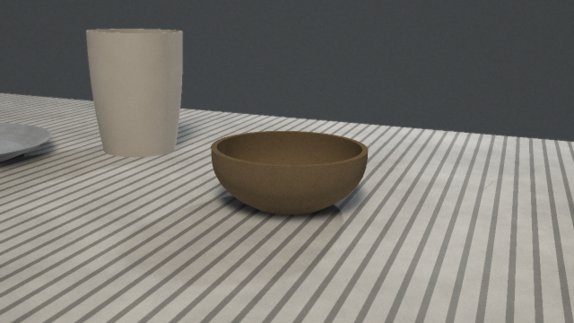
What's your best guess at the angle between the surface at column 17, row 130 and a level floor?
about 28°
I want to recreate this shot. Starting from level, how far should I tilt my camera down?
about 14°
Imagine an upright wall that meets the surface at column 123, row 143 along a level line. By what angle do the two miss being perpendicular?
about 81°
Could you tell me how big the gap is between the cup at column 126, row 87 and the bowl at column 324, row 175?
about 0.12m
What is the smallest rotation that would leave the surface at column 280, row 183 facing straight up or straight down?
about 80°
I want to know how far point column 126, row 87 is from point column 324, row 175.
about 0.23m
